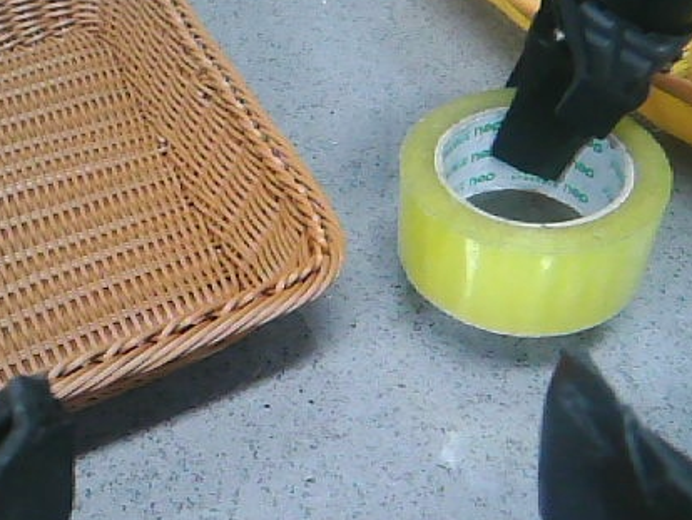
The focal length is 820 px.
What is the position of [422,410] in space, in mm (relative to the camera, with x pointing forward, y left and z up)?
(361, -33, -66)

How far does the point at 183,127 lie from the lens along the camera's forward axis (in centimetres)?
43.7

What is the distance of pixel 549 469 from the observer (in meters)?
0.106

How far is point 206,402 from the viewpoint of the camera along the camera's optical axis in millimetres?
361

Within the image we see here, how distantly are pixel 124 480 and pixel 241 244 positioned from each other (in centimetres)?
12.0

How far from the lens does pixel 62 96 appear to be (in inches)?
19.16

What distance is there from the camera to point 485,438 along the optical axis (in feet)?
1.155

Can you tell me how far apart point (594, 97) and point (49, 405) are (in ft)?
0.857

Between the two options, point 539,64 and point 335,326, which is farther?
point 335,326

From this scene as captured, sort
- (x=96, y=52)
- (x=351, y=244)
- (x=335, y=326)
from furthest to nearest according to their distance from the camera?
1. (x=96, y=52)
2. (x=351, y=244)
3. (x=335, y=326)

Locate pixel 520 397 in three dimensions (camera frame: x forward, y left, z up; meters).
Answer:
(0.366, -0.077, -0.061)

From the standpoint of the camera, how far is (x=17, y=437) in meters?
0.088

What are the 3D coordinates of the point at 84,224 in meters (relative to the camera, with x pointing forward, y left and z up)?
(0.415, 0.133, 0.018)

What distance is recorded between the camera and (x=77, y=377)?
11.41 inches

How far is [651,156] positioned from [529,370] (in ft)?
0.353

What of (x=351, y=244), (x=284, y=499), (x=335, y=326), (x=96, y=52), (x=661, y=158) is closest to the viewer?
(x=284, y=499)

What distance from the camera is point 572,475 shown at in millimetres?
99

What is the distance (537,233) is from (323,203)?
8.9cm

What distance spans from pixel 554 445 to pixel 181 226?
13.00 inches

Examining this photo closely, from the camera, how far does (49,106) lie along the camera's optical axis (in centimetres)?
48.0

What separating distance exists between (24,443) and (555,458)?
63mm

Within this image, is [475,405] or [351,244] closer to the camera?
[475,405]

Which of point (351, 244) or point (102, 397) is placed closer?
point (102, 397)
